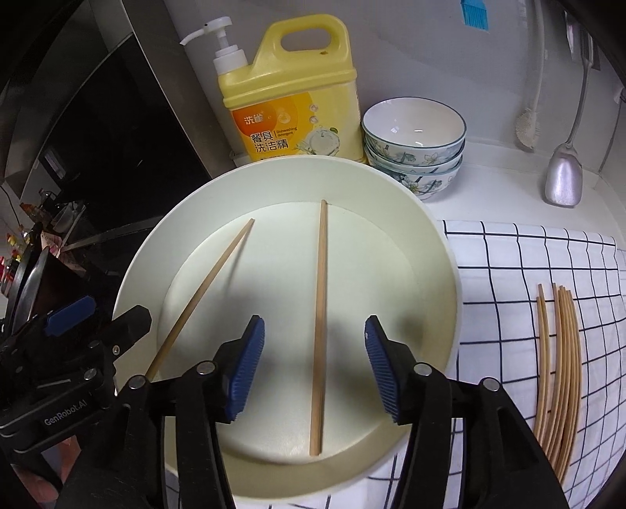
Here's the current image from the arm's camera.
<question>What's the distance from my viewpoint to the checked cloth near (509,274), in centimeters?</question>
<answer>~19.2cm</answer>
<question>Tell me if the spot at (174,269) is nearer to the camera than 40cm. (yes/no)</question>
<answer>yes</answer>
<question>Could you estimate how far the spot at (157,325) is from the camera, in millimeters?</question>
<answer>~218mm</answer>
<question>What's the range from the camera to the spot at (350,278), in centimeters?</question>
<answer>~20.4cm</answer>
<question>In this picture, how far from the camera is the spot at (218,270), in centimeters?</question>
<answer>~22.4cm</answer>
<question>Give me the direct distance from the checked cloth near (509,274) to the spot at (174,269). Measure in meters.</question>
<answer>~0.371m</answer>
